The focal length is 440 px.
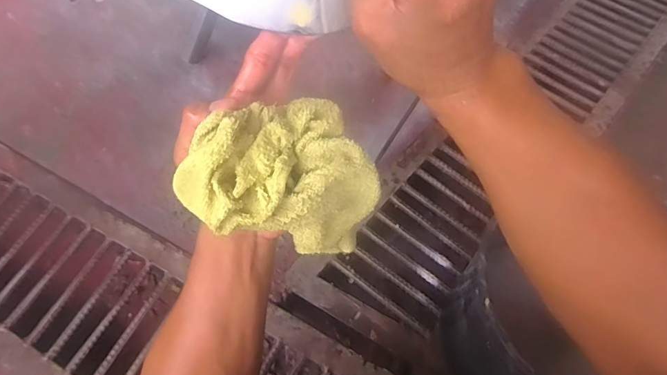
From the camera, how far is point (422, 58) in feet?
0.823

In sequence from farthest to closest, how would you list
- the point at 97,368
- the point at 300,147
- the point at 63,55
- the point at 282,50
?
the point at 63,55 > the point at 97,368 > the point at 282,50 > the point at 300,147

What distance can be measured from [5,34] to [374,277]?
3.733ft

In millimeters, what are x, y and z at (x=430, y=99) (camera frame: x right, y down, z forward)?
(59, -55, 277)

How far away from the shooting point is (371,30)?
250 mm

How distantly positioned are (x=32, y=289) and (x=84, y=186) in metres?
0.222

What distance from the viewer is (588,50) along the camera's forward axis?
1272 millimetres

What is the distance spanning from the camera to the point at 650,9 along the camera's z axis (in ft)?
4.540

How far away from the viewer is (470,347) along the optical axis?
684mm

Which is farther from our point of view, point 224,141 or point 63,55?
point 63,55

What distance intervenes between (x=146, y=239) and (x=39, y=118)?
1.352ft

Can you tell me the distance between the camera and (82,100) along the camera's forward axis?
3.206ft

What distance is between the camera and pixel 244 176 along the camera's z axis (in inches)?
9.66

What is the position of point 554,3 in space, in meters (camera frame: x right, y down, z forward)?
(0.631, -0.537, 1.311)

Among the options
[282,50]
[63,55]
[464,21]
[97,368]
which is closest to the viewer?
[464,21]

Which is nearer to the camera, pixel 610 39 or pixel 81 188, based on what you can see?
pixel 81 188

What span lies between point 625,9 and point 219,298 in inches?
60.84

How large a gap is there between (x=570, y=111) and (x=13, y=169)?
132.0 centimetres

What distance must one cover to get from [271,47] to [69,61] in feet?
3.209

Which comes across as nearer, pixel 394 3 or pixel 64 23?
pixel 394 3

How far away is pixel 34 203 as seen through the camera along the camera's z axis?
0.875 meters

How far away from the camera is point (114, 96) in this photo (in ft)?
3.241

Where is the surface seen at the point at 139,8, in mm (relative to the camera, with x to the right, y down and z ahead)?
(-540, -495, 1135)
